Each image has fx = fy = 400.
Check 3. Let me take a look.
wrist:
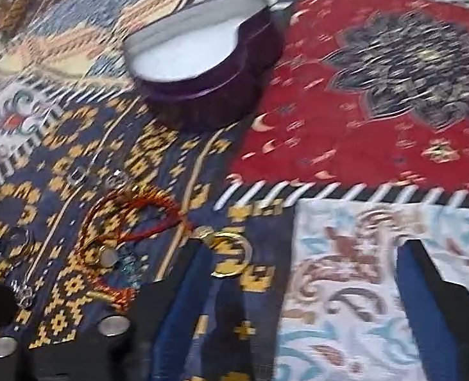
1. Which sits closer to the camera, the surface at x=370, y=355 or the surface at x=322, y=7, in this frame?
The surface at x=370, y=355.
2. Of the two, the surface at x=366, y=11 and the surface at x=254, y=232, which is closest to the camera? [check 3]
The surface at x=254, y=232.
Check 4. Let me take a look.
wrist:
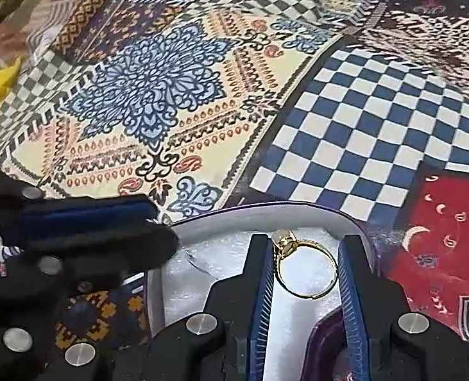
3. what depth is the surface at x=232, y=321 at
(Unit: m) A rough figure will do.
Approximately 0.09 m.
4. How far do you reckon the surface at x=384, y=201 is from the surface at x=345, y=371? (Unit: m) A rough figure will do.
Approximately 0.09 m.
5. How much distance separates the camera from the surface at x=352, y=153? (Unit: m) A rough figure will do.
Approximately 0.22 m.
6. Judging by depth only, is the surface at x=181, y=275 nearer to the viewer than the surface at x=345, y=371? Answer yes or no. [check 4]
No.
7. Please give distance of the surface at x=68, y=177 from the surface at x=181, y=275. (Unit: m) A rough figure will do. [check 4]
Approximately 0.12 m.
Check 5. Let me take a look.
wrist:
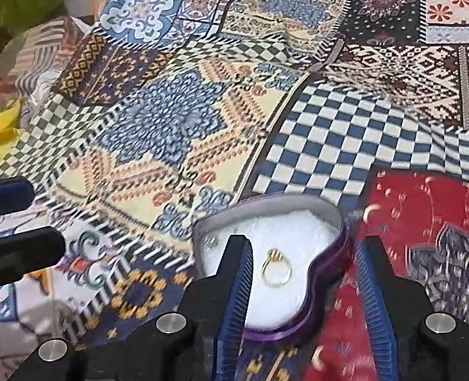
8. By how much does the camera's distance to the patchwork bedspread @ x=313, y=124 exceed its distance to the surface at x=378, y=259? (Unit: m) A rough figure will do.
Approximately 0.23 m.
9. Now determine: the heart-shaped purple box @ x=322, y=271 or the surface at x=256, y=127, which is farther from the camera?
The surface at x=256, y=127.
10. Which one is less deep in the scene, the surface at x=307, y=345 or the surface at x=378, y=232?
The surface at x=307, y=345.
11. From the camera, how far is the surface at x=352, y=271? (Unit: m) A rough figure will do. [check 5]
Approximately 0.24 m.
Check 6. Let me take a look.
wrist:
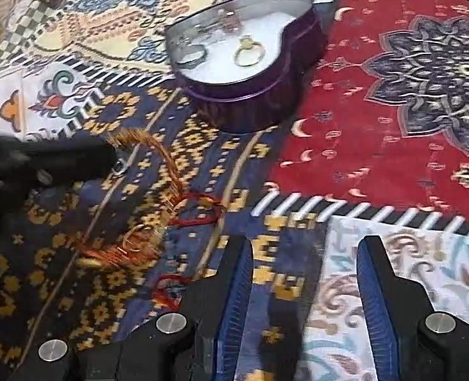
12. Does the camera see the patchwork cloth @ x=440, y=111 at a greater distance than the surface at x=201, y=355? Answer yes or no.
Yes.
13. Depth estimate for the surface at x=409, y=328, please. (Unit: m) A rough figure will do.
Approximately 0.07 m.
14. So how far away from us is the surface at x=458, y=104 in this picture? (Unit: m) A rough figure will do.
Approximately 0.18 m.
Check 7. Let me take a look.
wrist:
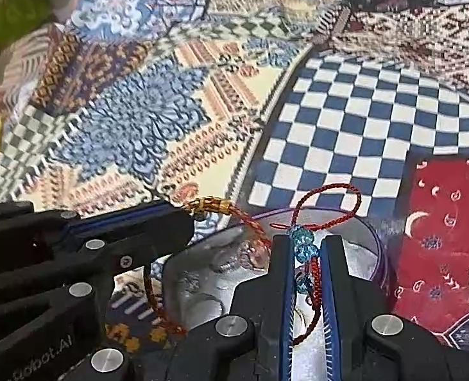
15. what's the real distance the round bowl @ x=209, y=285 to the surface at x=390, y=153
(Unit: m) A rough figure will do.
Approximately 0.13 m.
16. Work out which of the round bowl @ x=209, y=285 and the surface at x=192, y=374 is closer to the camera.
The surface at x=192, y=374.
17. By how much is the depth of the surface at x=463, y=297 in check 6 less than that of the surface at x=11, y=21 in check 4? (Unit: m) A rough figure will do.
0.88 m.
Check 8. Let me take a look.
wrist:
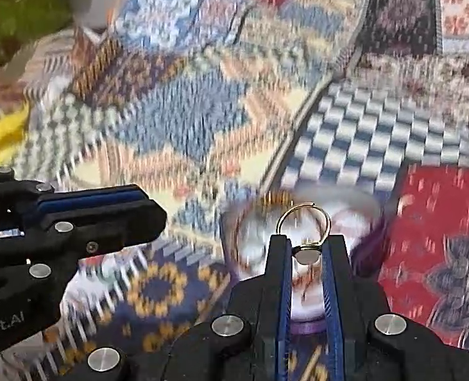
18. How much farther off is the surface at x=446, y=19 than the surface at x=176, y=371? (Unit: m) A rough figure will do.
Approximately 0.45 m.
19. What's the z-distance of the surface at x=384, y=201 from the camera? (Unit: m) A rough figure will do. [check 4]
Approximately 0.19 m.
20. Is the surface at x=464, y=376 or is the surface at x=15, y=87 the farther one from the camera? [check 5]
The surface at x=15, y=87.
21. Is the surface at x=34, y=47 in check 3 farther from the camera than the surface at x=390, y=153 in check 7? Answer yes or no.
Yes.
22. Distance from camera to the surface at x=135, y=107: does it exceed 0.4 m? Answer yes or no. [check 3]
No.
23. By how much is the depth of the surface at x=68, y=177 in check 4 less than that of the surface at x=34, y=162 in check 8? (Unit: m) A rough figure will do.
0.23 m.
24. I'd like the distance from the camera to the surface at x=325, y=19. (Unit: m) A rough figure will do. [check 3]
Approximately 0.25 m.
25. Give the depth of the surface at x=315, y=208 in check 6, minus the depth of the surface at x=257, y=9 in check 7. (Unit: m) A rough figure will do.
-0.29 m.
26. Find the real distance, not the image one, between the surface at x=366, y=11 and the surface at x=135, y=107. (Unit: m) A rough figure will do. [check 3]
Approximately 0.17 m.
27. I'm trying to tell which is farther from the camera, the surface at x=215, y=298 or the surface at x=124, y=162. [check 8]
The surface at x=124, y=162.
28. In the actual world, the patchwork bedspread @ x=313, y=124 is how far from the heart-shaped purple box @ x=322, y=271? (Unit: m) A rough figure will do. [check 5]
Approximately 0.15 m.
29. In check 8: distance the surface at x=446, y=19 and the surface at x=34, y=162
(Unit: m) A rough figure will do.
Approximately 0.65 m.
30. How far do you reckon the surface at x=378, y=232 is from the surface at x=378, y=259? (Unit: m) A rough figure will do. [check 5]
Approximately 0.16 m.
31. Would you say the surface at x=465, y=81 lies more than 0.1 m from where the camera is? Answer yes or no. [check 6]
Yes.
